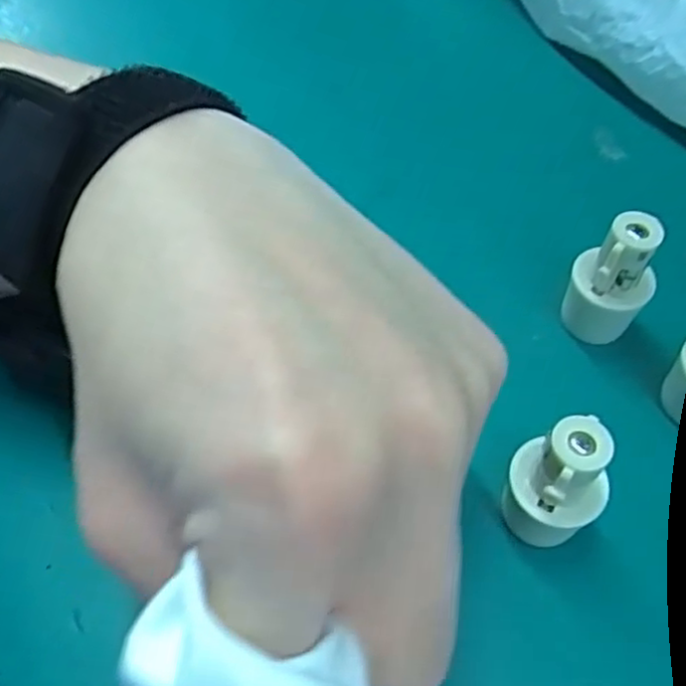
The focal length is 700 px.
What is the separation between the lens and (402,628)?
0.124m

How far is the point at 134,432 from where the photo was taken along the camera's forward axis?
11.9 cm

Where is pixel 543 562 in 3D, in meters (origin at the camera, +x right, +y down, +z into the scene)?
(0.054, 0.059, 0.189)

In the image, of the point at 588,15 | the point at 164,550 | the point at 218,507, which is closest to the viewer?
the point at 218,507

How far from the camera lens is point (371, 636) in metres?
0.123

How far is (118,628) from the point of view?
174 millimetres

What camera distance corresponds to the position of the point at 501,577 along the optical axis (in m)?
0.185

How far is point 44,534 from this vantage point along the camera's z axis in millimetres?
187

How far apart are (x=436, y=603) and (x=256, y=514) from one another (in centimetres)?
4.3

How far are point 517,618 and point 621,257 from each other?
102 millimetres

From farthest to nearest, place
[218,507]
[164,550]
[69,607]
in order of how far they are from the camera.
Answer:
[69,607], [164,550], [218,507]

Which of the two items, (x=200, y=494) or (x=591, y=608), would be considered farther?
(x=591, y=608)

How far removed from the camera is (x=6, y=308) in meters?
0.207

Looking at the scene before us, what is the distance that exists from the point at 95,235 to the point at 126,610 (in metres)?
0.098

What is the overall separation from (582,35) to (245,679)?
281 millimetres

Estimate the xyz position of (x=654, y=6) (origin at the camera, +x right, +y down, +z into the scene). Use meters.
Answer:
(0.123, -0.133, 0.277)

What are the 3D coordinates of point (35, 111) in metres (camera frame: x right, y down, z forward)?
(-0.061, -0.045, 0.138)

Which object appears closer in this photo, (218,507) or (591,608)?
(218,507)

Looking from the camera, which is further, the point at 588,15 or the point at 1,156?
the point at 588,15

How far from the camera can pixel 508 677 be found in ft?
0.588

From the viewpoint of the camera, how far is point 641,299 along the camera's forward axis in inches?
8.14

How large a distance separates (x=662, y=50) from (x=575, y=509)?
188 millimetres
